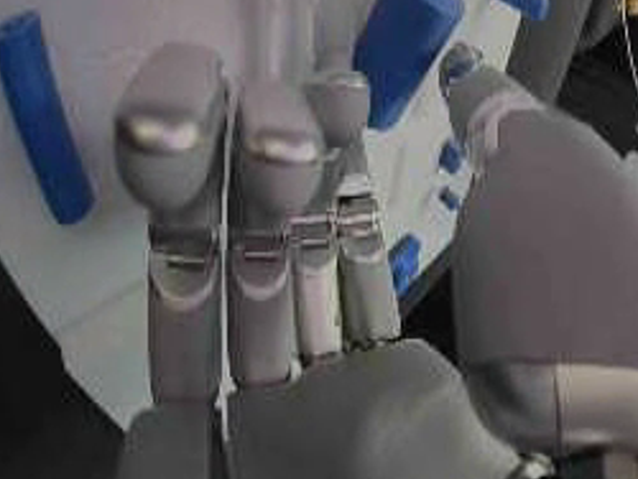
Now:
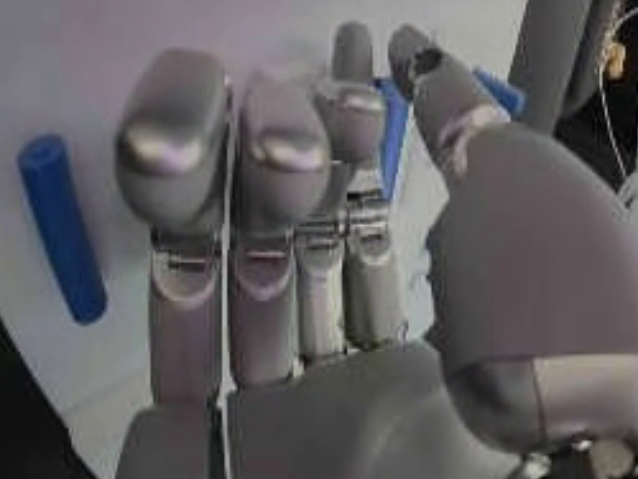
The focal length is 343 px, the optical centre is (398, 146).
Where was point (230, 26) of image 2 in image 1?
out of view
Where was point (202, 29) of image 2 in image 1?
out of view
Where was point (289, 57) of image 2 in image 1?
out of view
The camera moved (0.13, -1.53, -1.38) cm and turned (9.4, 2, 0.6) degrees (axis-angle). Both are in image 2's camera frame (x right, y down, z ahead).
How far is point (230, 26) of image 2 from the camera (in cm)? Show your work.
Match in image 1: out of view, so can't triangulate
Depth by eye ≈ 10.9 cm
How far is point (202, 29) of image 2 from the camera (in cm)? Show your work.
Match in image 1: out of view, so can't triangulate
Depth by eye ≈ 10.1 cm
